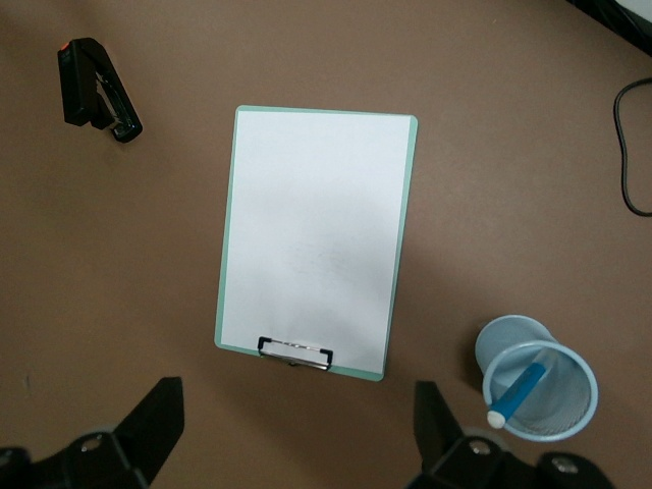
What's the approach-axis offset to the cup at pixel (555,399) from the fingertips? 0.193m.
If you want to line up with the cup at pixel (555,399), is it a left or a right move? Right.
